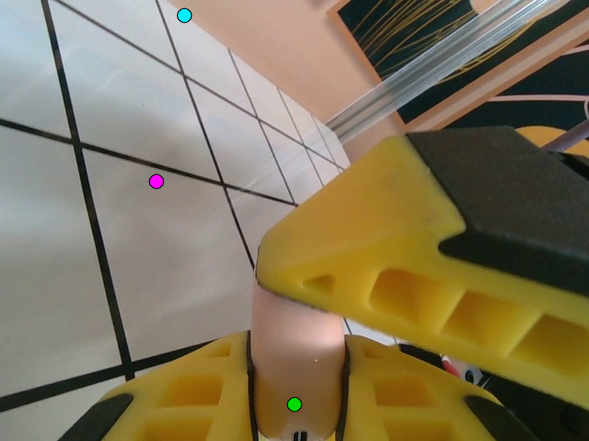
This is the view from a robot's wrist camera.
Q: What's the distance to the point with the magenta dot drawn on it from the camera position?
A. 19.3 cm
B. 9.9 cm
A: A
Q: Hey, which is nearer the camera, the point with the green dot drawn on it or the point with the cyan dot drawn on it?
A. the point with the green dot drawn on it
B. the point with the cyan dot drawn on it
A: A
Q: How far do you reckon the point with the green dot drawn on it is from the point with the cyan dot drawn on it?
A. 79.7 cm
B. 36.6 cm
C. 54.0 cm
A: B
